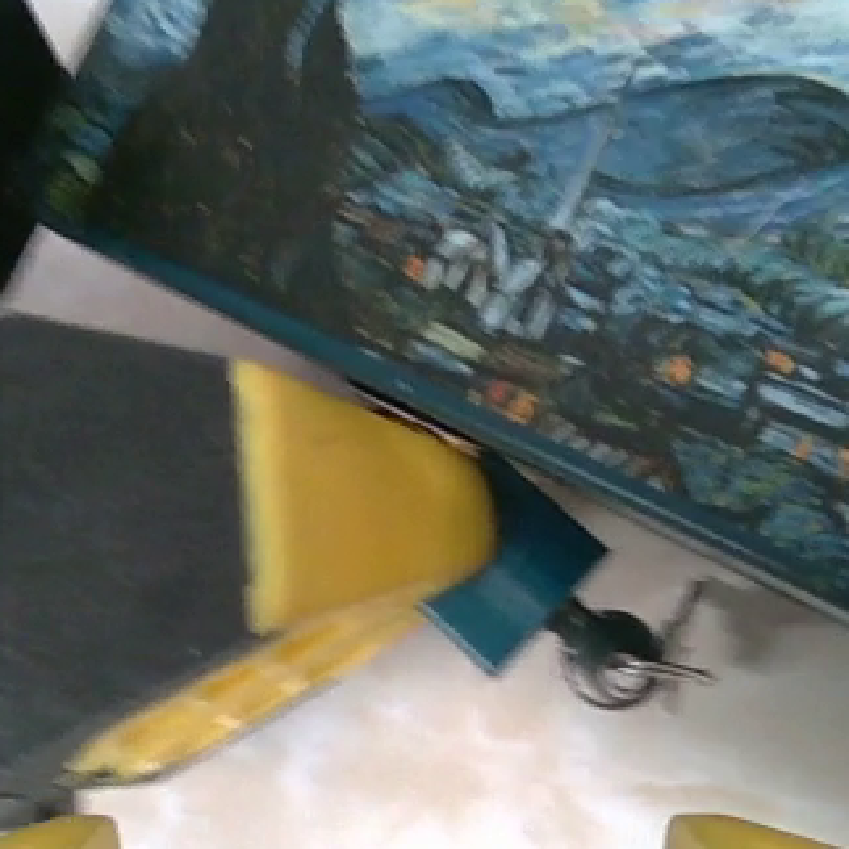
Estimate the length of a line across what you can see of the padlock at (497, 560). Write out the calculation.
True size ≈ 2.5 cm
Edge pixels: (439, 630), (550, 499)
Size in the image = √((550 - 439)² + (630 - 499)²) = 172 px
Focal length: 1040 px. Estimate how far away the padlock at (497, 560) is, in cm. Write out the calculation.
Depth = focal length × true size / size in the image = 1040 × 2.5 / 172 = 15.1 cm
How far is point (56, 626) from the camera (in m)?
0.118
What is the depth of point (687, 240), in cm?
10.8
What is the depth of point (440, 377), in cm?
12.0
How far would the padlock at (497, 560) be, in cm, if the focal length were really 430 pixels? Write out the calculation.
Depth = focal length × true size / size in the image = 430 × 2.5 / 172 = 6.2 cm
